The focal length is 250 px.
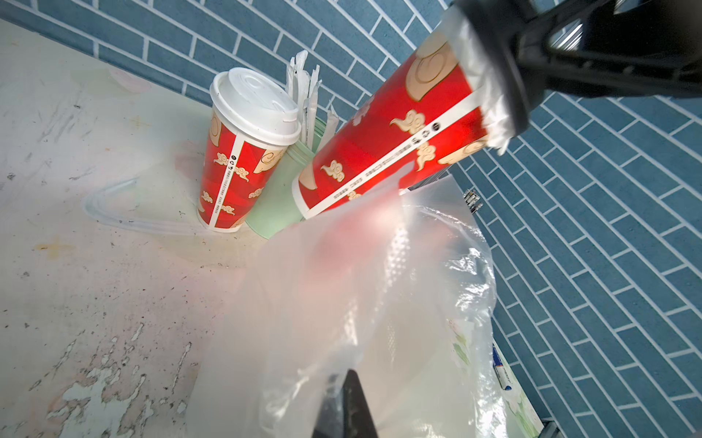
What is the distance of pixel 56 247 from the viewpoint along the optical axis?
0.230m

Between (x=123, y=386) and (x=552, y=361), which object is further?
(x=552, y=361)

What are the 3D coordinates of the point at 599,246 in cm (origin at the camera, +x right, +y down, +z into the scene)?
(60.5, 2.5, 57.9)

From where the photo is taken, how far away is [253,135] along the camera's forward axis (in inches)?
9.12

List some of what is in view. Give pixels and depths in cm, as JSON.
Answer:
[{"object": "milk tea cup", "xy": [390, 141], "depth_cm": 17.4}]

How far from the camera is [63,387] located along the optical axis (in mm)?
187

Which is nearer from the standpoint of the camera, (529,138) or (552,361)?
(552,361)

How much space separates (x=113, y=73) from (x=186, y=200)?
0.246m

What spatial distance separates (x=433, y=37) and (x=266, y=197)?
0.264 metres

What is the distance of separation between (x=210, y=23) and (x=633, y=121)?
896 millimetres

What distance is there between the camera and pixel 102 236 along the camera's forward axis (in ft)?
0.844

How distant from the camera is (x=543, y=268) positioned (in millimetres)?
654

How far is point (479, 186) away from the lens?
2.615ft

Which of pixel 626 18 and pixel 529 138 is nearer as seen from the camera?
pixel 626 18

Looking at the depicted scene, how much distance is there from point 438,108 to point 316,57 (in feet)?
1.531

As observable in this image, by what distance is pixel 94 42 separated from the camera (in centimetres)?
37.9

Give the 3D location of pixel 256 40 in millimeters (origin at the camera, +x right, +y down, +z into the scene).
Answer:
(-160, -336, 454)

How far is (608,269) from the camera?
56.4 centimetres
